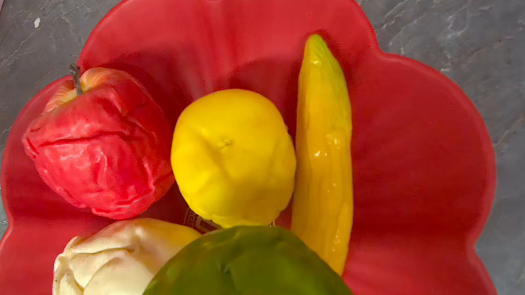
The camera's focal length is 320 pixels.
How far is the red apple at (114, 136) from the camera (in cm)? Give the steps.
Real size ≈ 6.4 cm
Edges: (64, 199), (149, 94)
Size in the image = sqrt((149 - 64)^2 + (199 - 94)^2) = 135 px
Depth = focal length * real size / size in the image = 320 * 6.4 / 135 = 15.2 cm
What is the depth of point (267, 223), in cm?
15.2
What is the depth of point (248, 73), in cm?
19.2
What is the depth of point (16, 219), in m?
0.179
